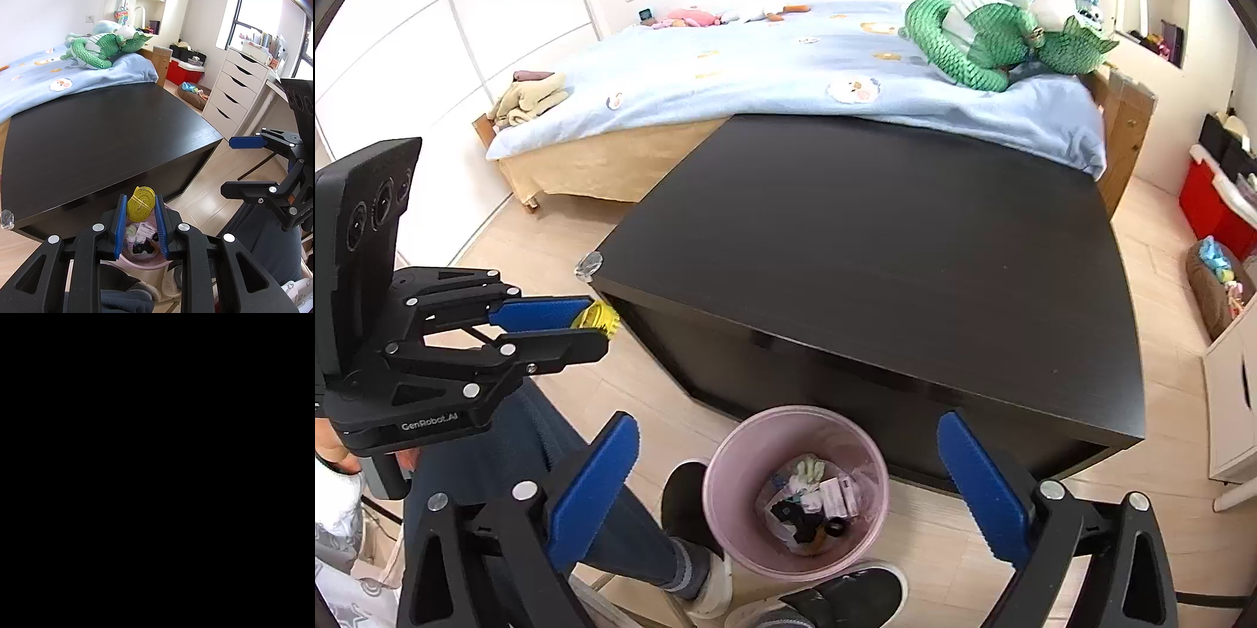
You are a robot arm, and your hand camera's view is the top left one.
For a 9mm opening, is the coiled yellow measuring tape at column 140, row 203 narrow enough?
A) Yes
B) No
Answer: B)
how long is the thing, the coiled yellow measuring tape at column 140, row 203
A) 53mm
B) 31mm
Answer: B)
